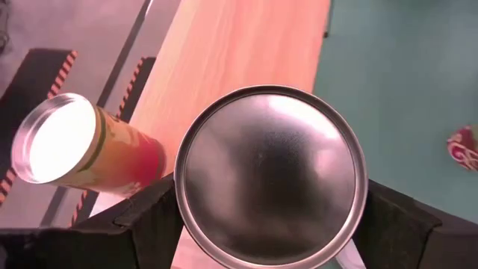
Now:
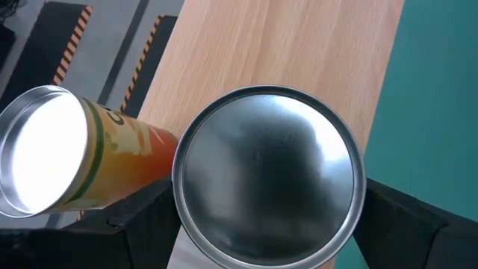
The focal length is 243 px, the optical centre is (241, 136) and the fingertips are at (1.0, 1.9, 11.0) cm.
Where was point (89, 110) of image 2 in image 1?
[97, 110]
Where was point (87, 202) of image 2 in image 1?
[91, 176]
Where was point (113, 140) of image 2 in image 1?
[112, 131]
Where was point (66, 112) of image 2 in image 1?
[79, 112]
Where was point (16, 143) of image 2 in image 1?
[38, 135]
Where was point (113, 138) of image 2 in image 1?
[112, 129]
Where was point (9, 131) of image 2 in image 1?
[34, 126]
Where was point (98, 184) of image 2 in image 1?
[101, 162]
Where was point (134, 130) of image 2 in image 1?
[126, 129]
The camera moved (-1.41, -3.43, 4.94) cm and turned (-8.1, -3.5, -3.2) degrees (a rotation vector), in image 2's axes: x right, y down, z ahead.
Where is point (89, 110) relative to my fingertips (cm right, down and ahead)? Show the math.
Match in image 1: (97, 110)
Lens distortion: small
Without the rotation = (97, 110) rotated by (8.1, 3.5, 3.2) degrees = (115, 68)
Shift in y = 68 − 110 = -42 px
Pixels from centre = 68 − 136 = -68 px
Depth = (focal length × move down − pixels from centre × move ahead) ÷ shift = (243 × (-3.43) − (-68) × 4.94) ÷ (-42) = (-833.49 − (-335.92)) ÷ (-42) = -497.57 ÷ (-42) = 11.8 cm
Right of the camera = (x − centre x) × depth ÷ focal length = (89 − 241) × 11.8 ÷ 243 = -7.4 cm
Down from the camera = (y − centre y) × depth ÷ focal length = (110 − 136) × 11.8 ÷ 243 = -1.3 cm
Offset = (right, down, depth) − fingertips = (-7.4, -1.3, 11.8) − (1.0, 1.9, 11.0) = (-8.4, -3.2, 0.8) cm
Would the fingertips close on that exact spot? no
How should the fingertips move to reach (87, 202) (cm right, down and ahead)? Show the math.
Match in image 1: (91, 176)
Lens distortion: small
Without the rotation = (91, 176) rotated by (8.1, 3.5, 3.2) degrees = (111, 133)
Shift in y = 133 − 202 = -69 px
Pixels from centre = 133 − 136 = -3 px
Depth = (focal length × move down − pixels from centre × move ahead) ÷ shift = (243 × (-3.43) − (-3) × 4.94) ÷ (-69) = (-833.49 − (-14.82)) ÷ (-69) = -818.67 ÷ (-69) = 11.9 cm
Right of the camera = (x − centre x) × depth ÷ focal length = (87 − 241) × 11.9 ÷ 243 = -7.5 cm
Down from the camera = (y − centre y) × depth ÷ focal length = (202 − 136) × 11.9 ÷ 243 = 3.2 cm
Offset = (right, down, depth) − fingertips = (-7.5, 3.2, 11.9) − (1.0, 1.9, 11.0) = (-8.5, 1.3, 0.9) cm
Would the fingertips close on that exact spot? no
